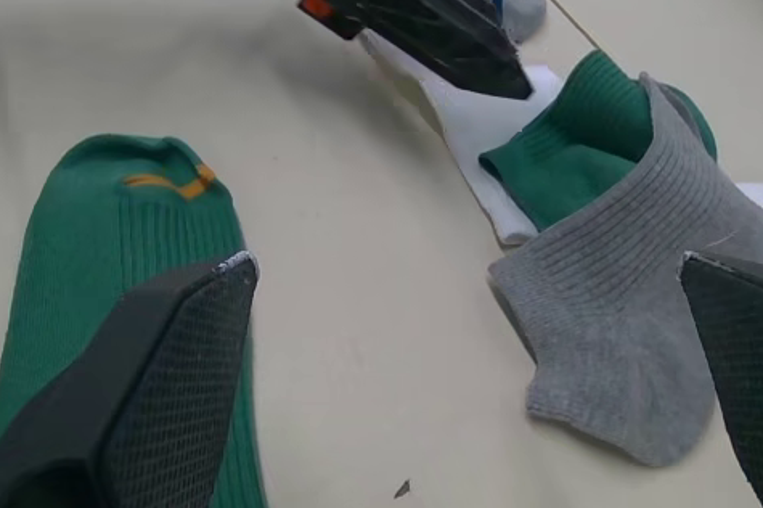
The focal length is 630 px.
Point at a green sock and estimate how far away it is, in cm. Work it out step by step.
Pixel: (591, 135)
Edge pixels: (516, 200), (640, 84)
Size in the image = √((640 - 516)² + (200 - 84)²) = 170 px
Physical size ≈ 7.2 cm
Distance = focal length × physical size / size in the image = 630 × 7.2 / 170 = 26.7 cm
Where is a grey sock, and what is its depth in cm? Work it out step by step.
Pixel: (591, 293)
Edge pixels: (542, 417), (731, 184)
Size in the image = √((731 - 542)² + (417 - 184)²) = 300 px
Physical size ≈ 11.3 cm
Distance = focal length × physical size / size in the image = 630 × 11.3 / 300 = 23.7 cm
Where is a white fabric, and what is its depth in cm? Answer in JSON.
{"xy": [477, 121], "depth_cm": 30.6}
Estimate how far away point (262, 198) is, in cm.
25.8
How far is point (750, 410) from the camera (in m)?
0.083
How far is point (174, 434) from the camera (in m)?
0.070
